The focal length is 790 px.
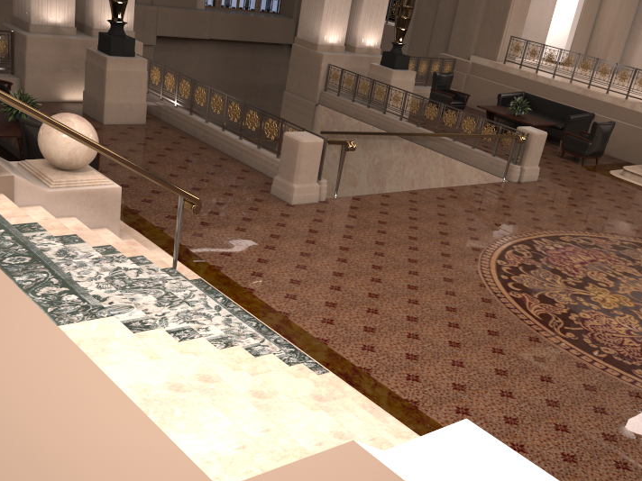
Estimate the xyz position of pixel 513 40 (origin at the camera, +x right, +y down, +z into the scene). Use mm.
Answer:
(4486, -4603, 19203)

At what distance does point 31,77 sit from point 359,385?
8792 millimetres

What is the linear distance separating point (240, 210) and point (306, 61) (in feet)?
25.5

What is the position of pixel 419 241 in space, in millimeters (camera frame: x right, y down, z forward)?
(1185, 22, 9599)

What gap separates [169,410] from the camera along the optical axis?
369 centimetres

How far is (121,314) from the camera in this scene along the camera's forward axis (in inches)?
189

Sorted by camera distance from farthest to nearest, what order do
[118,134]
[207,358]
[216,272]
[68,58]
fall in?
[68,58]
[118,134]
[216,272]
[207,358]

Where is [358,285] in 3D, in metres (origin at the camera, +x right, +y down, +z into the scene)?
(0.38, 0.46, 8.00)

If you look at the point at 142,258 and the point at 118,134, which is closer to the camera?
the point at 142,258

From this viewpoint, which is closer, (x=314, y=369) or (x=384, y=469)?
(x=384, y=469)

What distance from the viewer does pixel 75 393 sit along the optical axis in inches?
145

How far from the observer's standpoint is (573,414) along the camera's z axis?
6249 mm

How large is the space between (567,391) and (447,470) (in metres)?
3.13

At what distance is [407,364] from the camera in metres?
6.59

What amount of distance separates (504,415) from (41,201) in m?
4.13

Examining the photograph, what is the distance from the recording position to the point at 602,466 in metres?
5.60

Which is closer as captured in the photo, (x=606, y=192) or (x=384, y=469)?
(x=384, y=469)

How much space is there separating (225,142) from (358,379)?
20.8 feet

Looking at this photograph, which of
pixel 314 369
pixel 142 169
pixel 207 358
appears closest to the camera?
pixel 207 358

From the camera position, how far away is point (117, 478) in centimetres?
316

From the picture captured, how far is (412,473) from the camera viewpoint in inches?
148

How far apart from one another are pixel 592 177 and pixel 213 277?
920 centimetres

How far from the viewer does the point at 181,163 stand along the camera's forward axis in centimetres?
1097
